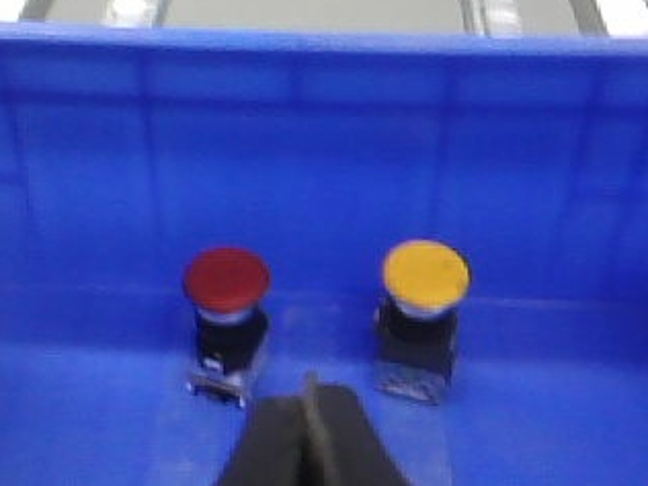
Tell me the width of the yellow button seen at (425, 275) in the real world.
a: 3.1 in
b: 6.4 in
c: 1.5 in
c
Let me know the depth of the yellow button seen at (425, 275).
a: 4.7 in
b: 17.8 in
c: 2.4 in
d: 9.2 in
b
